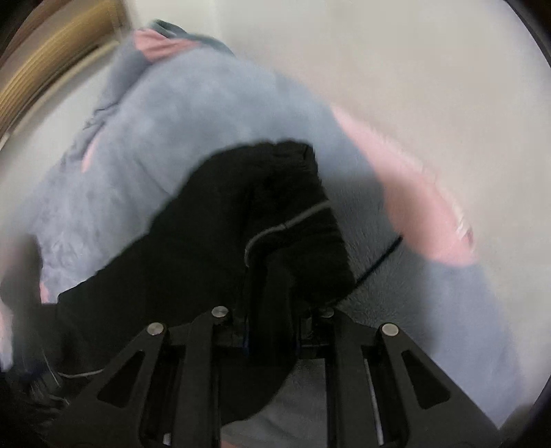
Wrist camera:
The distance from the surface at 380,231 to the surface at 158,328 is 143 mm.
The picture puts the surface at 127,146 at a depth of 247 mm.
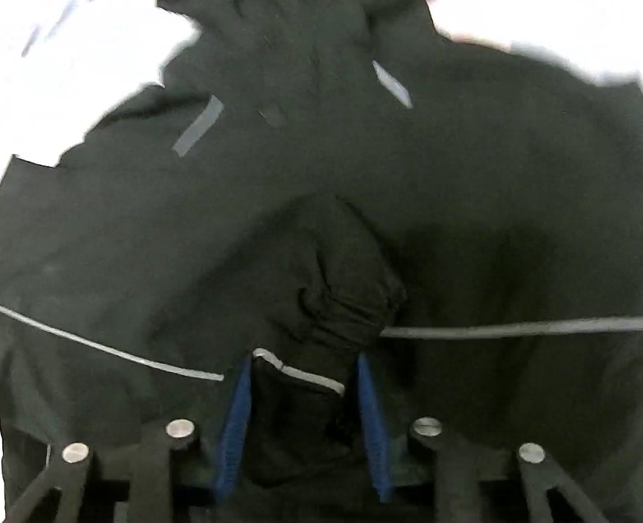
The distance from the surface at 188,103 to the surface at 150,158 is 53 mm.
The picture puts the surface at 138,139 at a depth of 237 mm.
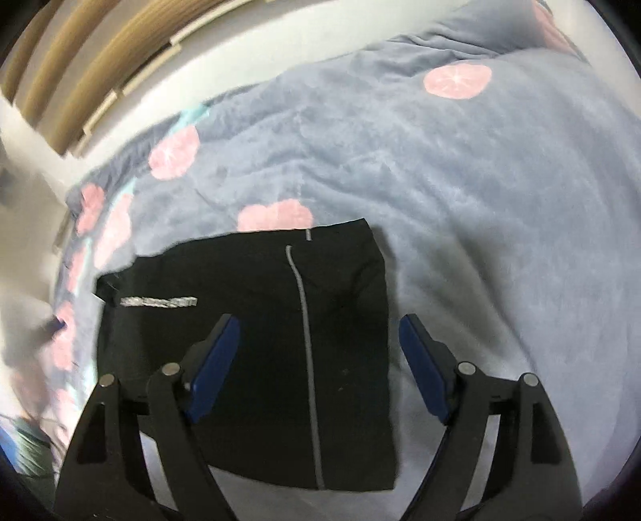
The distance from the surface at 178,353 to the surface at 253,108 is 566 mm.
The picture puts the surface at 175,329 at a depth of 235 mm.
